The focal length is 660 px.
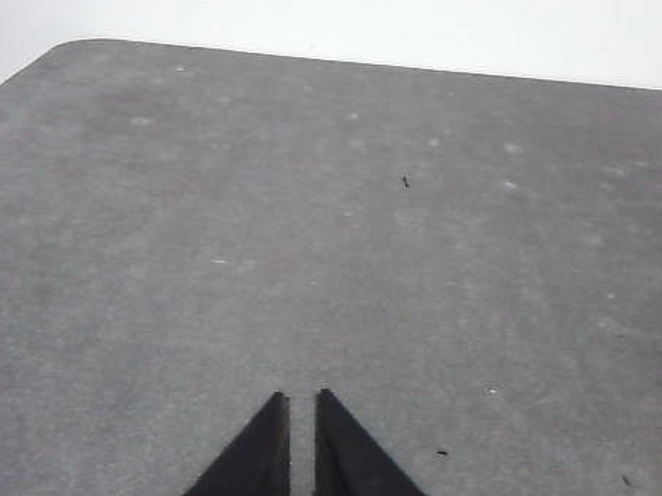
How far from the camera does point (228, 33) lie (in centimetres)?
70.3

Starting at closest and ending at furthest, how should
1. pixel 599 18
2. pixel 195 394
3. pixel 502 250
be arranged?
pixel 195 394, pixel 502 250, pixel 599 18

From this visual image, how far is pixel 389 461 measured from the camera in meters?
0.095

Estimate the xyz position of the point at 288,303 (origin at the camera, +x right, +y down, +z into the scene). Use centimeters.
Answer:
(-2.2, 2.9, 34.8)

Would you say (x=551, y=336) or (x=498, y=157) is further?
(x=498, y=157)

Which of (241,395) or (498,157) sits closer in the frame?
(241,395)

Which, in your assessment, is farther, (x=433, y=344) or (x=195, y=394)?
(x=433, y=344)

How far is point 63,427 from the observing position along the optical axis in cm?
26.4

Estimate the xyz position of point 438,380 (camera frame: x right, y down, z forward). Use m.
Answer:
(0.049, 0.061, 0.309)

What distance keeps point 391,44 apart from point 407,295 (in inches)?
16.43

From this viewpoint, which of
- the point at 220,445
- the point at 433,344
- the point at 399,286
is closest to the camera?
the point at 220,445

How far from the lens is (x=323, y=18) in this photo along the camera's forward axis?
0.693 meters

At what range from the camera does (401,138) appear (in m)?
0.554

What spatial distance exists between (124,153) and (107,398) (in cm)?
25.1

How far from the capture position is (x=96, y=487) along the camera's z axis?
0.242 m

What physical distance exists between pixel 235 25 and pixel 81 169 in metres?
0.309

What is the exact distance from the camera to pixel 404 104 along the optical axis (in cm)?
62.6

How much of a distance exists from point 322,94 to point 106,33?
0.841 ft

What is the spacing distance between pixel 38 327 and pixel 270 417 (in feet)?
0.796

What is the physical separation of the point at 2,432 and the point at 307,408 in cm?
12.3

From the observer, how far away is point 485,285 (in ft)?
1.245

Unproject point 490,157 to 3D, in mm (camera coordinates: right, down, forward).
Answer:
(127, -72, 536)

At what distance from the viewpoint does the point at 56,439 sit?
25.9 centimetres
